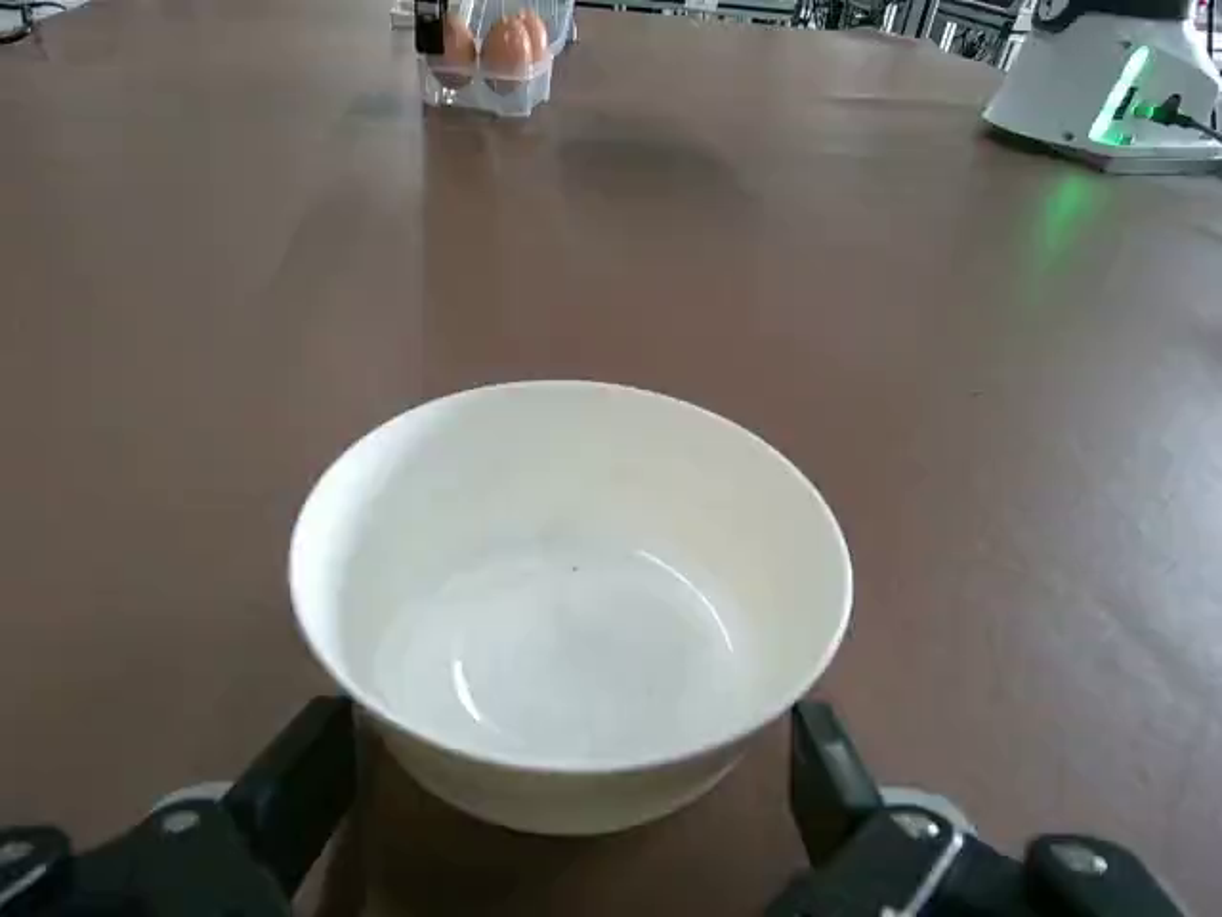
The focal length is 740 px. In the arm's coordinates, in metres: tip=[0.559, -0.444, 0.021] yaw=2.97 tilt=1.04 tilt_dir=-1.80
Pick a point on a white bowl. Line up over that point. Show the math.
White bowl: at (575, 595)
Going straight down, the gripper lands at: (571, 759)
Gap right in the picture ≈ -0.001 m
Gap up in the picture ≈ 0.048 m
Picture right, in the arm's axes = (cos(yaw), sin(yaw)) = (cos(2.97), sin(2.97)) = (-0.985, 0.171)
Picture up, in the arm's axes = (-sin(yaw), cos(yaw)) = (-0.171, -0.985)
Move = gap right * picture right + gap up * picture up = -0.001 * (-0.985, 0.171) + 0.048 * (-0.171, -0.985) = (-0.007, -0.047) m
Goal = tip + move = (0.559, -0.444) + (-0.007, -0.047) = (0.552, -0.491) m
Length of the move = sqrt((-0.007)^2 + (-0.047)^2) = 0.048 m
Lined up before the move (within 0.02 m)? 0.048 >= 0.02, so no
